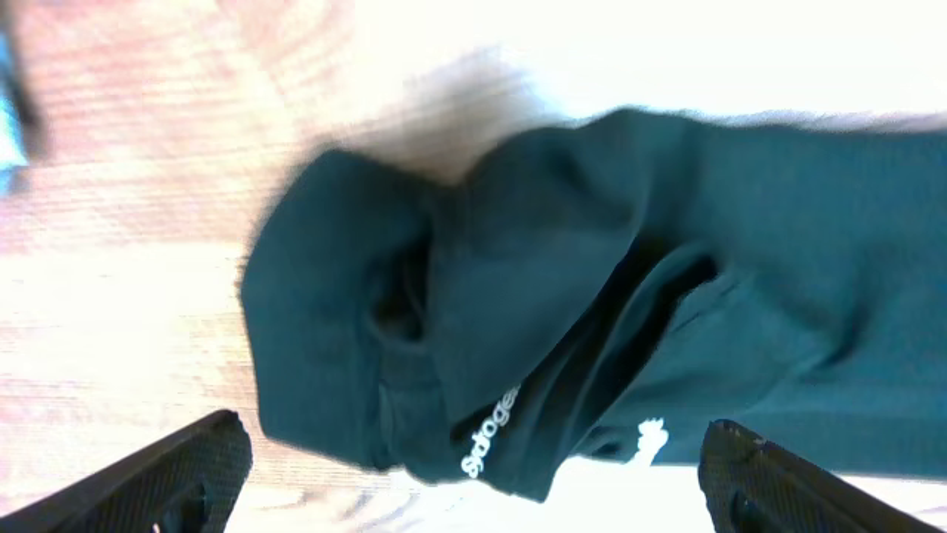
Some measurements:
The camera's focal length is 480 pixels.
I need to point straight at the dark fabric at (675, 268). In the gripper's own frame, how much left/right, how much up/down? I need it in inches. right: 3.8 in / down: 1.1 in
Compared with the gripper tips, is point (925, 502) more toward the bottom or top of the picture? bottom
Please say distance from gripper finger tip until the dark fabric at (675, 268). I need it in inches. roughly 6.6 in
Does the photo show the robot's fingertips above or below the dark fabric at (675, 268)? below
